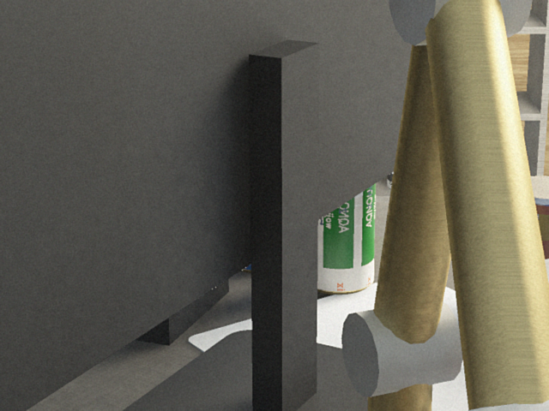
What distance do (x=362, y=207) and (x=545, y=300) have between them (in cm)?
60.8

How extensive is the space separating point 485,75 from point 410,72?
98 mm

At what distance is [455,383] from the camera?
3.375ft

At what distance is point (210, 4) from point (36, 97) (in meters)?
0.18

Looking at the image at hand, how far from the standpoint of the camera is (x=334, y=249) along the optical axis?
46.53 inches

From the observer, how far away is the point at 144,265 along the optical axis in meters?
0.80

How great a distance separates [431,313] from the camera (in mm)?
812

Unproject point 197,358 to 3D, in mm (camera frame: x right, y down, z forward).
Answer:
(-62, 123, 1050)

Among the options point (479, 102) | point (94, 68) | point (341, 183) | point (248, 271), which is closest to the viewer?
point (479, 102)

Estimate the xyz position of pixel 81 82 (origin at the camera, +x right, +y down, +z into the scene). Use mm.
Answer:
(-106, -67, 714)

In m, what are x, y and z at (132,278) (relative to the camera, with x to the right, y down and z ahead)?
(-0.086, 0.044, 0.790)

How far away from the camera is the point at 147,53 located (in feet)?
2.52

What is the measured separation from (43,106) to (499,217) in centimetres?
25.1

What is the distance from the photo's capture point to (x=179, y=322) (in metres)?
1.11

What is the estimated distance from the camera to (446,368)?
0.83m

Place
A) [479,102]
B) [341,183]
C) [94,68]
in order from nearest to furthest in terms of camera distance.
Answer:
[479,102]
[94,68]
[341,183]

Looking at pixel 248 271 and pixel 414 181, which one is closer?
pixel 414 181

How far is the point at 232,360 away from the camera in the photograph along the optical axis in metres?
1.05

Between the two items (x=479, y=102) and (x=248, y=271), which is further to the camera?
(x=248, y=271)

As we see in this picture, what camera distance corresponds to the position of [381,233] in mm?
3973

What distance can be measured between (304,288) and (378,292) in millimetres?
135

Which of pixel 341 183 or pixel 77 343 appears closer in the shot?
pixel 77 343

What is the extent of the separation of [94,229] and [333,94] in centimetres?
30.9
